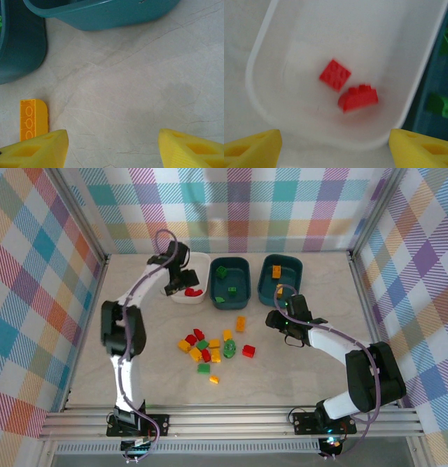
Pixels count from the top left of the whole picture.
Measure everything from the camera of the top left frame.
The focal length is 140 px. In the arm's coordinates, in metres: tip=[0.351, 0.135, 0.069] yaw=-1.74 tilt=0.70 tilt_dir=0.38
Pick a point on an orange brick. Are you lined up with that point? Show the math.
Orange brick: at (33, 119)
Where the gripper would land if lowered straight down: (133, 123)
Error right in the picture ≈ -0.132 m
Error up in the picture ≈ 0.001 m
Picture right, in the arm's axes = (cos(yaw), sin(yaw)) = (cos(-1.74), sin(-1.74)) = (-0.168, -0.986)
Picture up, in the arm's axes = (-sin(yaw), cos(yaw)) = (0.986, -0.168)
Move = error right × picture right + error up × picture up = -0.132 × (-0.168, -0.986) + 0.001 × (0.986, -0.168) = (0.023, 0.130) m
New position = tip + move = (0.351, 0.135) + (0.023, 0.130) = (0.374, 0.265) m
Length of the move = √(0.023² + 0.130²) = 0.132 m
Lined up (within 0.02 m)? 0.132 ≥ 0.02, so no
